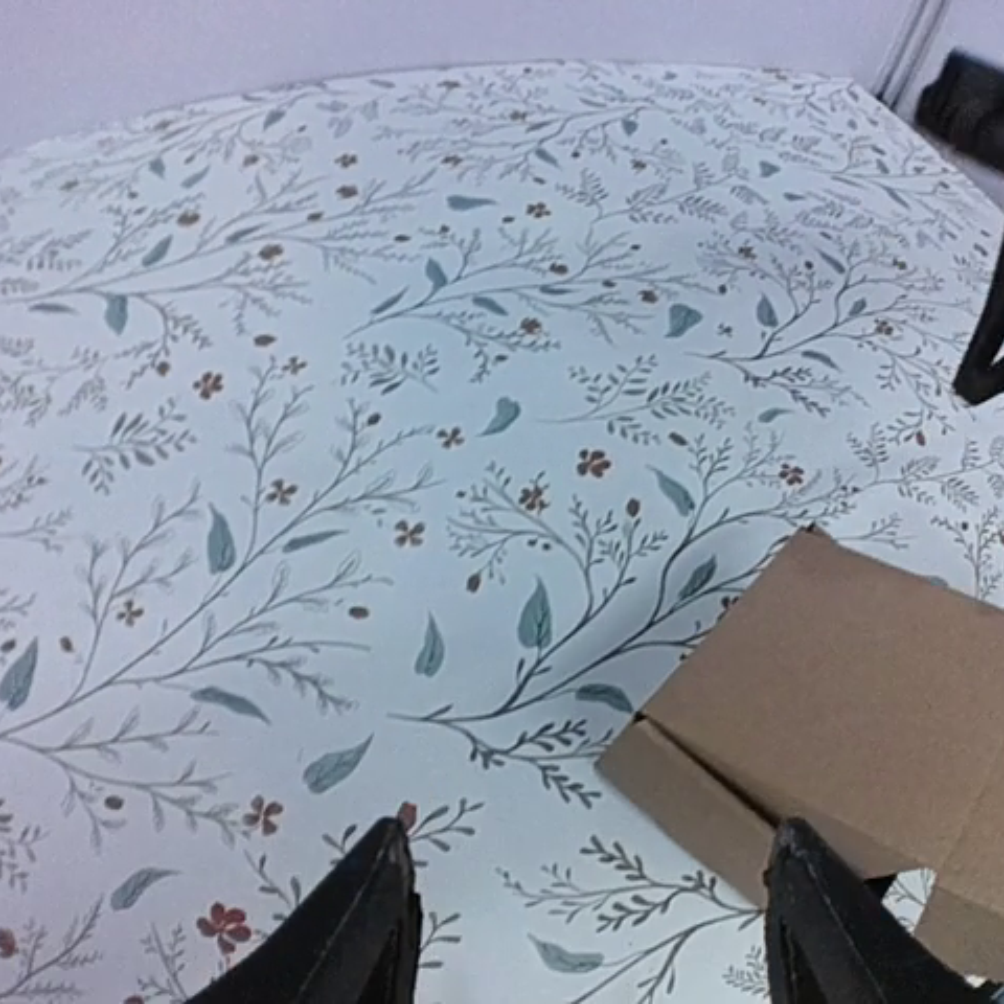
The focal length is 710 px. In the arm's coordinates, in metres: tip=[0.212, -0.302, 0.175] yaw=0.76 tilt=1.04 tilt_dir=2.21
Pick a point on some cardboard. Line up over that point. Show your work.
Cardboard: at (979, 743)
Where the gripper would land: (501, 892)
Offset right in the image ≈ 0.127 m
Offset up in the image ≈ 0.031 m
Image right, in the arm's axes = (cos(yaw), sin(yaw)) = (cos(0.76), sin(0.76)) = (0.725, 0.689)
Image up, in the arm's axes = (-sin(yaw), cos(yaw)) = (-0.689, 0.725)
Move = offset right × image right + offset up × image up = 0.127 × (0.725, 0.689) + 0.031 × (-0.689, 0.725) = (0.071, 0.110) m
Goal = tip + move = (0.212, -0.302) + (0.071, 0.110) = (0.283, -0.192) m
Distance to move = √(0.071² + 0.110²) = 0.131 m
Lined up already (within 0.02 m)? 0.131 ≥ 0.02, so no
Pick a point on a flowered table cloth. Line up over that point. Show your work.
Flowered table cloth: at (375, 413)
Where the gripper would land: (501, 892)
Offset right in the image ≈ -0.074 m
Offset up in the image ≈ 0.208 m
Image right, in the arm's axes = (cos(yaw), sin(yaw)) = (cos(0.76), sin(0.76)) = (0.725, 0.689)
Image up, in the arm's axes = (-sin(yaw), cos(yaw)) = (-0.689, 0.725)
Move = offset right × image right + offset up × image up = -0.074 × (0.725, 0.689) + 0.208 × (-0.689, 0.725) = (-0.197, 0.100) m
Goal = tip + move = (0.212, -0.302) + (-0.197, 0.100) = (0.015, -0.202) m
Distance to move = √((-0.197)² + 0.100²) = 0.221 m
Lined up already (within 0.02 m)? 0.221 ≥ 0.02, so no
